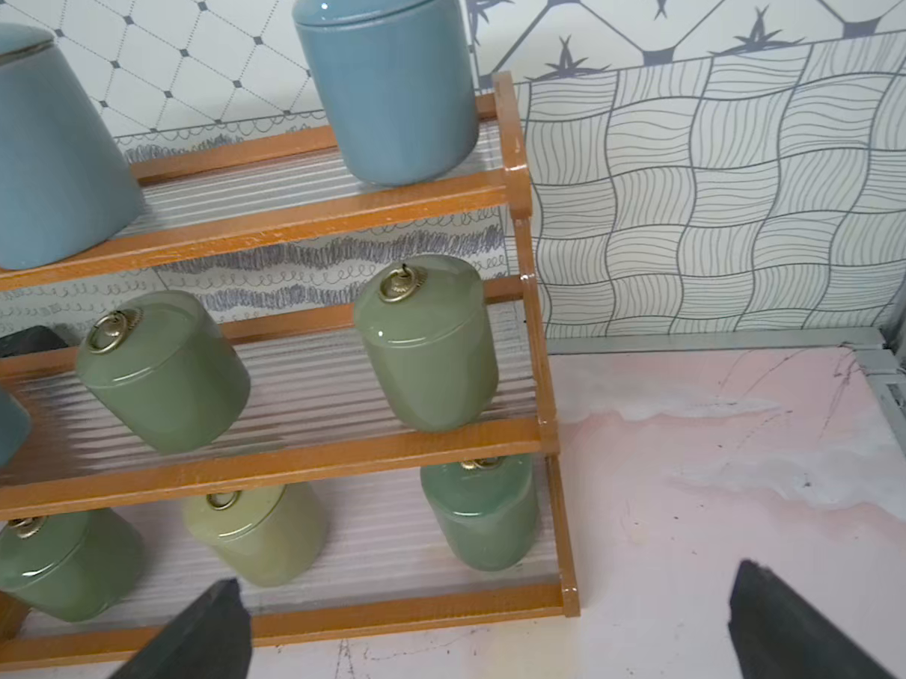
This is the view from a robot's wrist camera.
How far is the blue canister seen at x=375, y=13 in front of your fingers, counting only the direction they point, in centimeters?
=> 16.5 cm
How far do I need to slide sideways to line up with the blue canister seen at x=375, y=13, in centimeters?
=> 4.6 cm left
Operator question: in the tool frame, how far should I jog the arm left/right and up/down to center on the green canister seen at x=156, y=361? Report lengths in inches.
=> 7.6 in left and 2.5 in down
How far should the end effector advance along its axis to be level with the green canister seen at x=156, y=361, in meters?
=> 0.185 m
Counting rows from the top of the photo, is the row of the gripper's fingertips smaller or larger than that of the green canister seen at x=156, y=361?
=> larger
